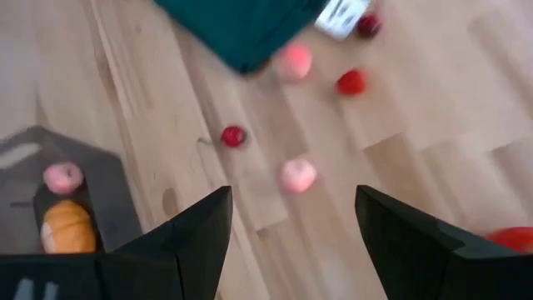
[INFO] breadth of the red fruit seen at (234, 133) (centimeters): 2.1
